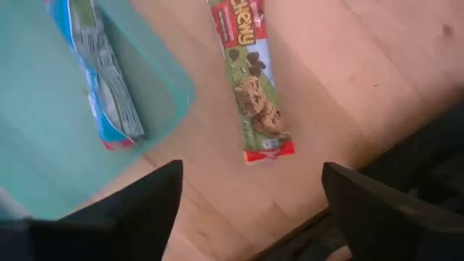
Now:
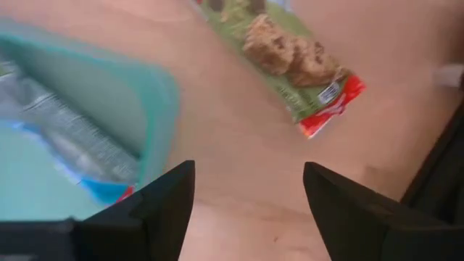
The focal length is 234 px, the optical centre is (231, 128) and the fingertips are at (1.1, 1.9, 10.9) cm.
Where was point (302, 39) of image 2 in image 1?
[270, 104]
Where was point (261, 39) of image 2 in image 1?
[247, 90]
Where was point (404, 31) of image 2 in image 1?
[333, 133]
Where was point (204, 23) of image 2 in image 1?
[221, 60]
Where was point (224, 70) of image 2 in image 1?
[218, 94]
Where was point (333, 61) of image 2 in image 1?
[283, 126]
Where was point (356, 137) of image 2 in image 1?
[275, 180]
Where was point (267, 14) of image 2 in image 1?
[258, 78]
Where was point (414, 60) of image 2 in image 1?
[332, 152]
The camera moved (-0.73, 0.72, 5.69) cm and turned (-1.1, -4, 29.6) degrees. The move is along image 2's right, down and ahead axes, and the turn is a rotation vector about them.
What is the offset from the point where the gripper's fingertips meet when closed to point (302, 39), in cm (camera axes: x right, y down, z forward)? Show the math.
Same point in image 1: (270, 104)
Lens distortion: small
Without the rotation = (270, 104) rotated by (1.1, 4, -29.6) degrees = (268, 79)
Parallax in y = 79 - 39 = 40 px
Pixels from centre = 79 - 128 = -49 px
Depth = (focal length * move down - pixels from centre * move ahead) / parallax = (234 * 0.72 - (-49) * 5.69) / 40 = (168.48 - (-278.81)) / 40 = 447.29 / 40 = 11.2 cm
Right of the camera = (x - centre x) * depth / focal length = (302 - 231) * 11.2 / 234 = 3.4 cm
Down from the camera = (y - centre y) * depth / focal length = (39 - 128) * 11.2 / 234 = -4.3 cm
From the fingertips = (right, down, depth) - fingertips = (3.4, -4.3, 11.2) - (1.1, 1.9, 10.9) = (2.3, -6.2, 0.3) cm
If I closed now, would that point be between the fingertips? no
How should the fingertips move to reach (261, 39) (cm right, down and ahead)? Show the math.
Same point in image 1: (247, 90)
Lens distortion: small
Without the rotation = (247, 90) rotated by (1.1, 4, -29.6) degrees = (241, 78)
Parallax in y = 78 - 39 = 39 px
Pixels from centre = 78 - 128 = -50 px
Depth = (focal length * move down - pixels from centre * move ahead) / parallax = (234 * 0.72 - (-50) * 5.69) / 39 = (168.48 - (-284.5)) / 39 = 452.98 / 39 = 11.6 cm
Right of the camera = (x - centre x) * depth / focal length = (261 - 231) * 11.6 / 234 = 1.5 cm
Down from the camera = (y - centre y) * depth / focal length = (39 - 128) * 11.6 / 234 = -4.4 cm
From the fingertips = (right, down, depth) - fingertips = (1.5, -4.4, 11.6) - (1.1, 1.9, 10.9) = (0.4, -6.3, 0.7) cm
If I closed now, would that point be between the fingertips? no
